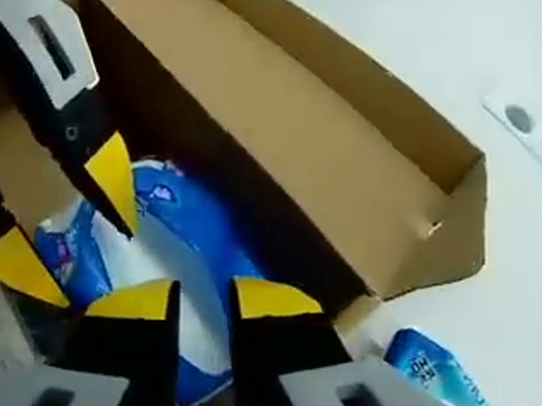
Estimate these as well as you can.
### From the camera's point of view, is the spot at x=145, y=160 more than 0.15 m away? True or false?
True

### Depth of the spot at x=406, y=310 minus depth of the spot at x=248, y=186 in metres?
0.06 m more distance.

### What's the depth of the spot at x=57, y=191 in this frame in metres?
Roughly 0.22 m.

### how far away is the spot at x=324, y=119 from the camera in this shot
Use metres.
Estimated at 0.22 m.

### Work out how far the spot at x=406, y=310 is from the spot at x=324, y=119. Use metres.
approx 0.13 m

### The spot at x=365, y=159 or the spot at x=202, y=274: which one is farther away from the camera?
That's the spot at x=365, y=159.

